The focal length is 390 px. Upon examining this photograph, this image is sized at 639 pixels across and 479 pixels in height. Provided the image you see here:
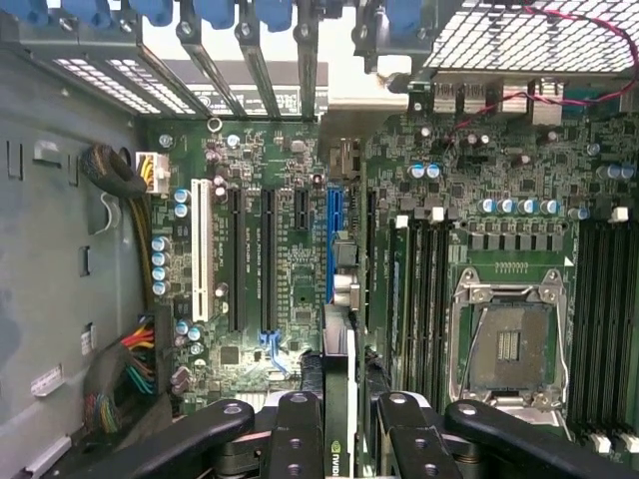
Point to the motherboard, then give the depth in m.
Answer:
[271, 179], 0.245 m

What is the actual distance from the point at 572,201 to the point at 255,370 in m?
0.232

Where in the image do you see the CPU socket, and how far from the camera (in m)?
(508, 344), 0.257 m

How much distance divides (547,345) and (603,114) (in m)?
0.149

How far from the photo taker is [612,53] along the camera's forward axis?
0.609ft

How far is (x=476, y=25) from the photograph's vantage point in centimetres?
15.8

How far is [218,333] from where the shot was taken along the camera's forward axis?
25.2 centimetres

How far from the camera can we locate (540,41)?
0.563 ft

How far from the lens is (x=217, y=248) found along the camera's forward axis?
0.812 ft

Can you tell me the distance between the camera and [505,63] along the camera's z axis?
0.198 m

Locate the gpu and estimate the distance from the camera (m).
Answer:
(339, 344), 0.135 m

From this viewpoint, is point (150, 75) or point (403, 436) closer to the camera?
point (403, 436)

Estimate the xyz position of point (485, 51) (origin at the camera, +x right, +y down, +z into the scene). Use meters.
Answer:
(0.079, -0.091, 0.184)

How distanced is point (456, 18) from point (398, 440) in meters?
0.153

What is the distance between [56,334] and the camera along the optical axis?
16.8cm

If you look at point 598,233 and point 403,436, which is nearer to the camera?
point 403,436

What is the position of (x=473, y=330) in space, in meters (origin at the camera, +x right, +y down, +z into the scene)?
(0.101, 0.056, 0.254)

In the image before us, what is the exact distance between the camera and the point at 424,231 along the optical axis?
0.245m

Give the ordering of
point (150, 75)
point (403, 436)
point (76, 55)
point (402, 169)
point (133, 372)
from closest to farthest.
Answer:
1. point (403, 436)
2. point (76, 55)
3. point (150, 75)
4. point (133, 372)
5. point (402, 169)

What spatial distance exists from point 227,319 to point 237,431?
0.537ft
